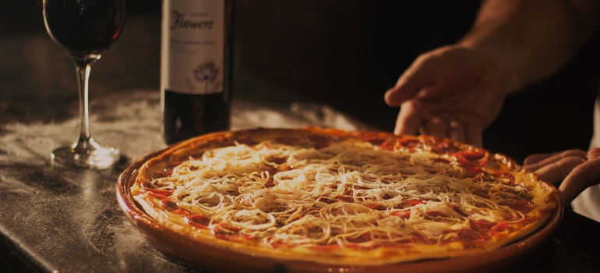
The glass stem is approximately 0.3 in in width.
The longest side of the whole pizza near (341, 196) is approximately 13.8 in.
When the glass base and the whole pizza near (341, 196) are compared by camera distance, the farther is the glass base.
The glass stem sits 36.0 in from the camera.
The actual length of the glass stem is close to 3.4 in.
